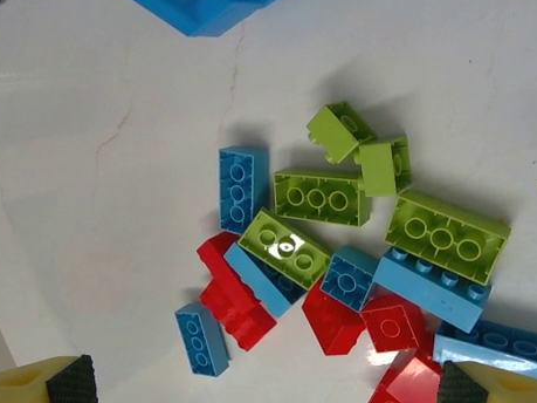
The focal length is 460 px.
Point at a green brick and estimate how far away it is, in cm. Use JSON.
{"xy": [459, 239], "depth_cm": 26.5}
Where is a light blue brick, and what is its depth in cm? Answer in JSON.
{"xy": [527, 353], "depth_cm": 25.8}
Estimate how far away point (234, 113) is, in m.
0.351
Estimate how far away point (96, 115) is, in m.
0.441
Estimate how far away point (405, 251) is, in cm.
28.5
